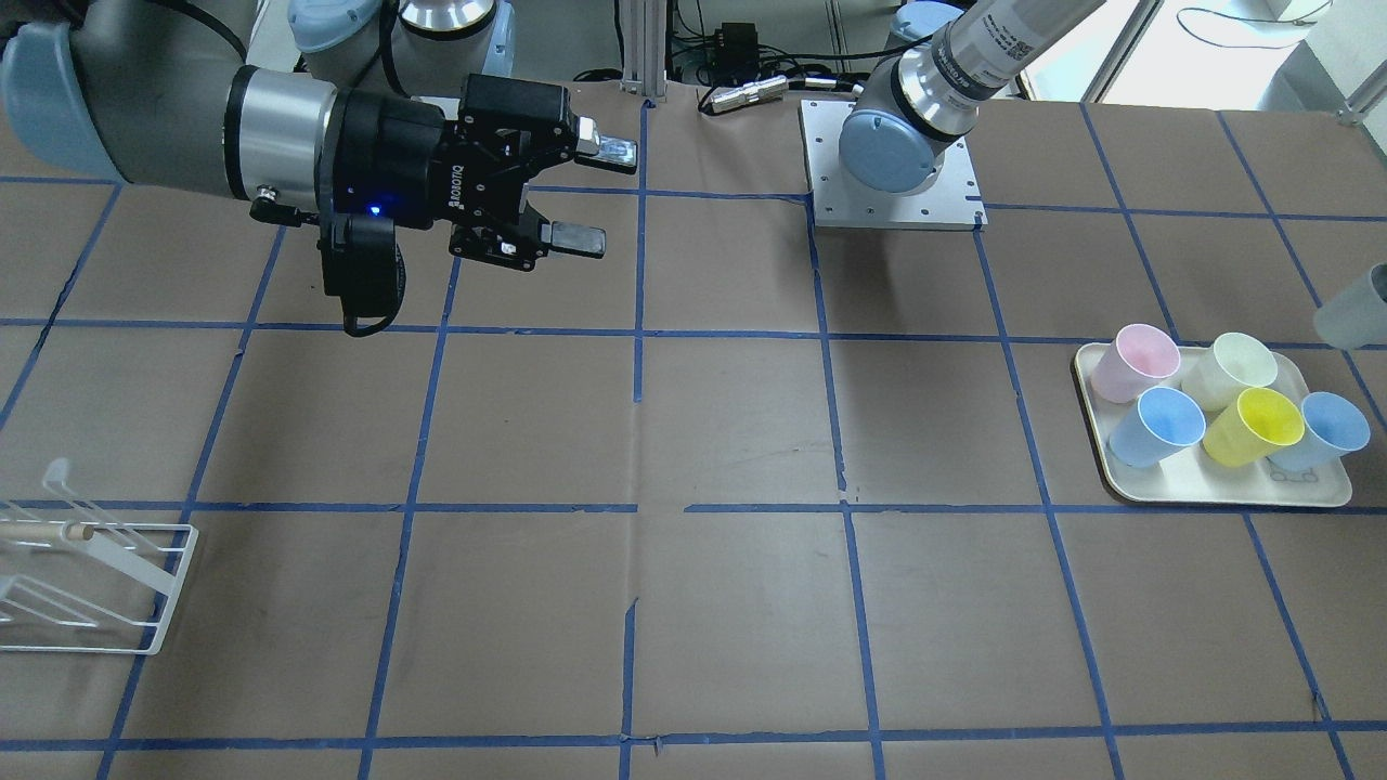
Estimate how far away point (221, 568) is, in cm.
79.9
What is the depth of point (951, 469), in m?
0.897
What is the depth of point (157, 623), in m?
0.761
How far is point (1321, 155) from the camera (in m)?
1.204
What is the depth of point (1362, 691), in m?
0.789
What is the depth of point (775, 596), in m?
0.807
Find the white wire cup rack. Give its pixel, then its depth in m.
(73, 581), 0.780 m
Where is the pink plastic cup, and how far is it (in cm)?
(1137, 356), 93.7 cm
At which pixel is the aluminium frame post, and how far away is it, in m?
(643, 22), 1.092 m
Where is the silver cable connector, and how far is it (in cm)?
(776, 87), 120.0 cm
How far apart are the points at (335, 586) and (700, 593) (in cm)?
38.6
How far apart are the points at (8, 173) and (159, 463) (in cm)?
55.0
